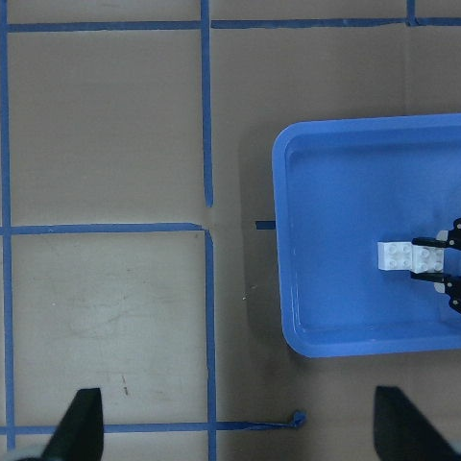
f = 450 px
how far forward must the claw go to be level with the blocks at 403,256 -> About 14.1 inches.
Which way to the blocks at 403,256 from the tool tip, left or right? -> Right.
